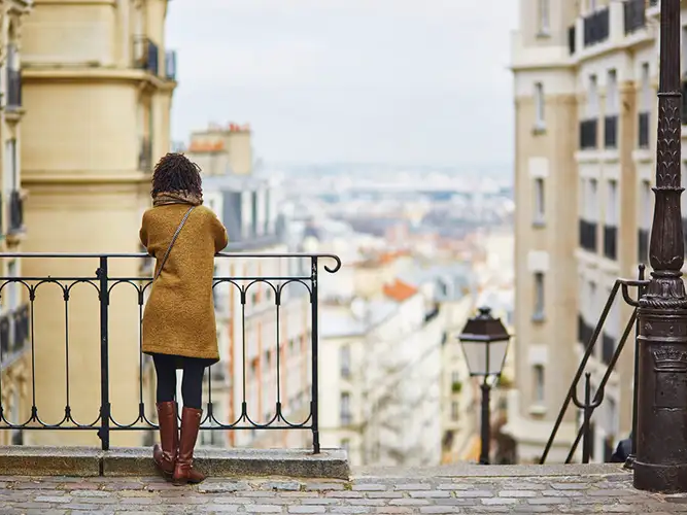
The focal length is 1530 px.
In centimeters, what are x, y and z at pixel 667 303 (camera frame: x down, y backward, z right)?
(28, -942, 200)

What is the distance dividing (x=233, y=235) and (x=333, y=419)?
18.4 meters

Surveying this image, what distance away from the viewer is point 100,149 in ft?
120

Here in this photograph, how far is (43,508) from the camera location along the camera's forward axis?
356 inches

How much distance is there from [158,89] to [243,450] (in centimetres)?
3025

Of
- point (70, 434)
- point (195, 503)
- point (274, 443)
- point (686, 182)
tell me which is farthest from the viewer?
point (274, 443)

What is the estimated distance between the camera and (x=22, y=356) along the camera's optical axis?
1274 inches

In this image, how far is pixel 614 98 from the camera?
3579 cm

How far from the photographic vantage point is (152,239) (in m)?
9.46

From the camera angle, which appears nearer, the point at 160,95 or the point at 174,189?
the point at 174,189

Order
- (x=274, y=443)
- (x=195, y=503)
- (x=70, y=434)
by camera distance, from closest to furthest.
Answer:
(x=195, y=503) < (x=70, y=434) < (x=274, y=443)

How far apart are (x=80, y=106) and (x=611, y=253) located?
42.7 ft

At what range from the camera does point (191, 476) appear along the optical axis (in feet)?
31.5

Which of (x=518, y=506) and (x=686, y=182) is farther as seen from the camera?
(x=686, y=182)

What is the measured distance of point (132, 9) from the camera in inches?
1475

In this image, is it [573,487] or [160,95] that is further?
[160,95]

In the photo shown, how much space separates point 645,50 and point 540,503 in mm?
24671

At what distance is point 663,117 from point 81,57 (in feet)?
91.7

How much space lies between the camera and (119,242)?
37.2 metres

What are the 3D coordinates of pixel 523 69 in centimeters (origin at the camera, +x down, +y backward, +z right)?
(-497, -4038, 476)

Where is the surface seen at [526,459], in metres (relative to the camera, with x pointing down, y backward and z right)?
(5.20, -39.25, 4.71)

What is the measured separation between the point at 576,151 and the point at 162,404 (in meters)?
31.1

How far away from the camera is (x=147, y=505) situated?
9116mm
